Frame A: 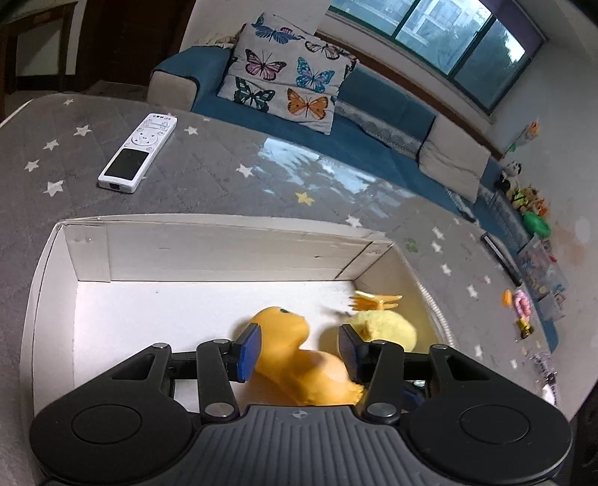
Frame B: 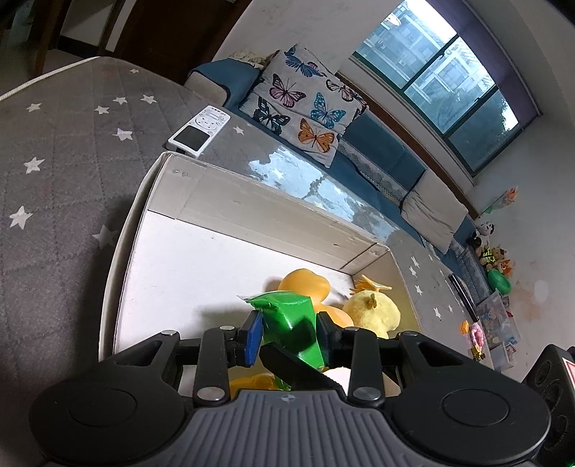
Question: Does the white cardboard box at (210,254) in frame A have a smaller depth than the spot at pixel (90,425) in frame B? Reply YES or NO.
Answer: NO.

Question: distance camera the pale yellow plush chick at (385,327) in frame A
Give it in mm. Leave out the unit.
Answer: 206

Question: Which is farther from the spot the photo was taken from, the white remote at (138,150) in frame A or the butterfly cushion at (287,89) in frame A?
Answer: butterfly cushion

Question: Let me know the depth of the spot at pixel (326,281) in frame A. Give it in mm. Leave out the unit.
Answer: 281

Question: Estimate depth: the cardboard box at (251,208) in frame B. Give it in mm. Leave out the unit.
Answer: 238

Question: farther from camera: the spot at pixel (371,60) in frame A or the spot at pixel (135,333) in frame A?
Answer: spot at pixel (371,60) in frame A

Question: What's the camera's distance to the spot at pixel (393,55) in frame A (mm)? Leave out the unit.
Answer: 1737

